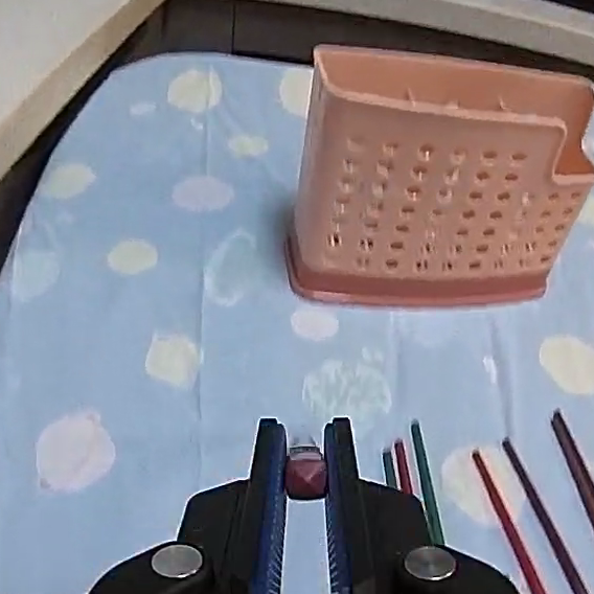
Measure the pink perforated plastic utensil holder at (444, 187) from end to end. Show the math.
True size: about 15.7 cm
Opposite edges: (430, 306), (461, 61)
Size in pixels = sqrt((461 - 430)^2 + (306 - 61)^2) = 247 px
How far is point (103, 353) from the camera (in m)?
0.348
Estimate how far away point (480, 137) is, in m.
0.329
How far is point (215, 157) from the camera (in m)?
0.504
